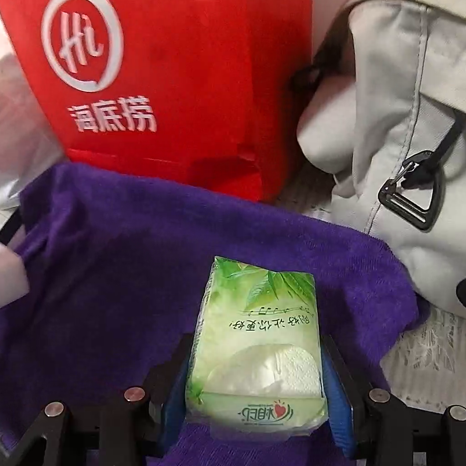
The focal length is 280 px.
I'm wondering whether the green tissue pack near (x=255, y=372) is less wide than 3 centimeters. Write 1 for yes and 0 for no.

0

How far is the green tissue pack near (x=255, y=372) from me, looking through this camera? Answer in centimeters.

About 9.3 centimeters from the camera.

